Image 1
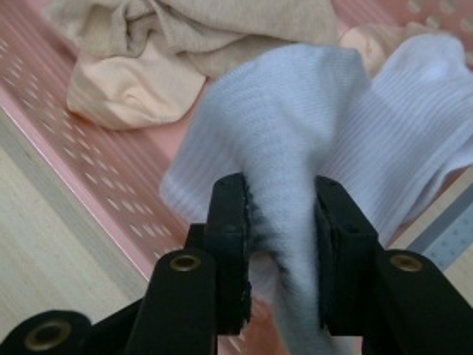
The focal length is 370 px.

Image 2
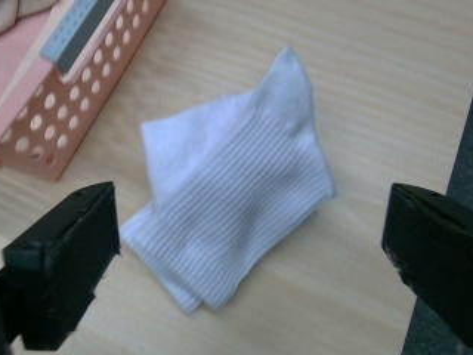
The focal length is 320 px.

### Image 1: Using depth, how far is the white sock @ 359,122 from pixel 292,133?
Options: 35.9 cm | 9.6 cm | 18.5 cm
9.6 cm

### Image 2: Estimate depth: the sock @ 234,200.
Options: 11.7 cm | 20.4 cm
20.4 cm

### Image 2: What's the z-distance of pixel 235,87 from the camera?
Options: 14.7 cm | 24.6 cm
24.6 cm

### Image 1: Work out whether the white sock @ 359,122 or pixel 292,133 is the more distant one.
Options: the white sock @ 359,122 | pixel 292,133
the white sock @ 359,122

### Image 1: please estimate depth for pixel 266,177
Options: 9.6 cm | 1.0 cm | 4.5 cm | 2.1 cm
9.6 cm

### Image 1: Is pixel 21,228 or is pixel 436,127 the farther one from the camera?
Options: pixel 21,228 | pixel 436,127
pixel 21,228

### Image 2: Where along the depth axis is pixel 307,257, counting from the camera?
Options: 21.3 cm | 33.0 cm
21.3 cm

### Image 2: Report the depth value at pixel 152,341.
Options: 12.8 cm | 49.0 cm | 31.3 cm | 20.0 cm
20.0 cm

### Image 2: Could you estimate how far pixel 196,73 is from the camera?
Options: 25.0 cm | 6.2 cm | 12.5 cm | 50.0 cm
25.0 cm

